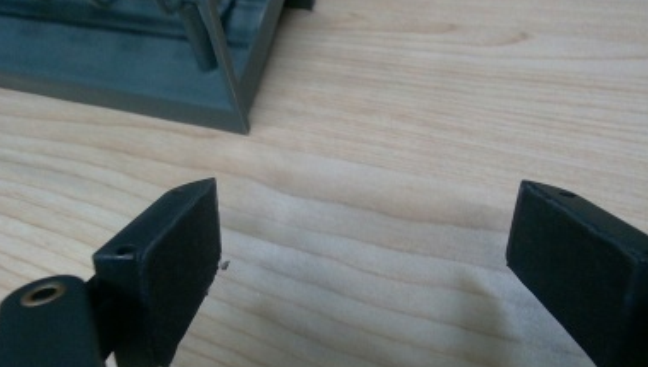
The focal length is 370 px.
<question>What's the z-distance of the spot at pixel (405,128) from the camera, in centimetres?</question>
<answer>14.6 centimeters</answer>
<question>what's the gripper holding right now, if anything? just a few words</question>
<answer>nothing, it's empty</answer>
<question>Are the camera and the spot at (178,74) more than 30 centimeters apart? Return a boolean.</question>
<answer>false</answer>
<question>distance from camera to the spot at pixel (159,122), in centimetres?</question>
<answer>15.8 centimeters</answer>
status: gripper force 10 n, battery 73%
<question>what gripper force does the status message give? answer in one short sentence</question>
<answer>the gripper force is 10 n.</answer>
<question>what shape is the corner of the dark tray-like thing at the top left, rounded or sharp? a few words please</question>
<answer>sharp and angular</answer>
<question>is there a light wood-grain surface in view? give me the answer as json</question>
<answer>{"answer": "yes"}</answer>
